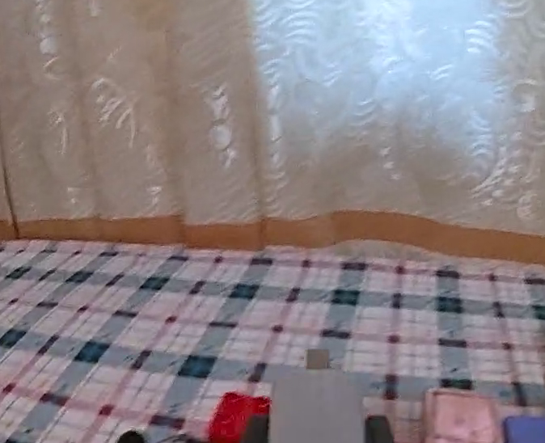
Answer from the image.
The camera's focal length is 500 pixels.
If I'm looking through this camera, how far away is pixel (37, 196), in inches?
Somewhere near 20.7 inches.

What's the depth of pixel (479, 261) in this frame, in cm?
It's roughly 43.8 centimetres from the lens.

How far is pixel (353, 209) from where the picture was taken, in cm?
47.4 centimetres or so.

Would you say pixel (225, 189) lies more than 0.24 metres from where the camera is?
yep

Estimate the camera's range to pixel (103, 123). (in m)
About 0.476 metres.

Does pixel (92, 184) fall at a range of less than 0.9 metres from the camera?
yep

